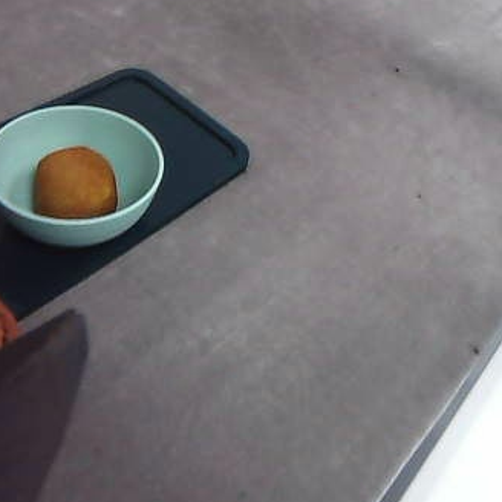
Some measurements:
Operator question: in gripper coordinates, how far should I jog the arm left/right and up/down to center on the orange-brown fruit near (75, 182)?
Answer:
It's 19.5 cm to the left and 12.0 cm down.
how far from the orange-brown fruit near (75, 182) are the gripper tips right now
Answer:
The orange-brown fruit near (75, 182) is 42.4 cm away.
